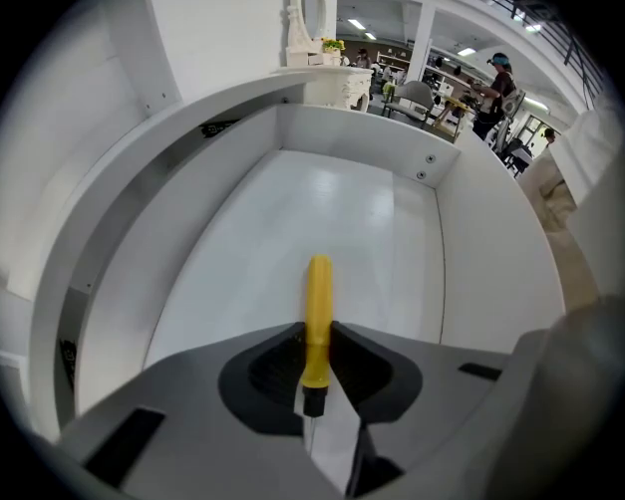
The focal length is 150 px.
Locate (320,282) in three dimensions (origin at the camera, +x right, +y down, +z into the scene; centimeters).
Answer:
(0.6, 2.4, 11.1)

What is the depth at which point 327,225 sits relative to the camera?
14.9cm

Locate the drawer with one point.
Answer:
[470, 256]

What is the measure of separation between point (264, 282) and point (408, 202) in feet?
0.68

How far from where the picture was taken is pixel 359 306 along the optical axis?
115 mm

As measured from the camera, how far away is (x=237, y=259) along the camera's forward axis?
0.13 meters

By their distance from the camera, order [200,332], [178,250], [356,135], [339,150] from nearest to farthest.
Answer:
[200,332]
[178,250]
[356,135]
[339,150]

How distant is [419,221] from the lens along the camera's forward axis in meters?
0.17

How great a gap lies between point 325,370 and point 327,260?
0.08 m

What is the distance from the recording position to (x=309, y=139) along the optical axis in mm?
213

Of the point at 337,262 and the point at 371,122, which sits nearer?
the point at 337,262

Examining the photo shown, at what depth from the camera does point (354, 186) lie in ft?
0.58

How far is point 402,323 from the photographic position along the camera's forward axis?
118 mm

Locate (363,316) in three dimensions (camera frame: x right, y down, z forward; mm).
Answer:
(41, 53, 111)

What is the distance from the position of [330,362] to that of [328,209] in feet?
0.46

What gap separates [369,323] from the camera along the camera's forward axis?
108 millimetres

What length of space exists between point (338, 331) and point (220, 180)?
19.1 centimetres

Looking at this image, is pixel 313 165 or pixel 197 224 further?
pixel 313 165
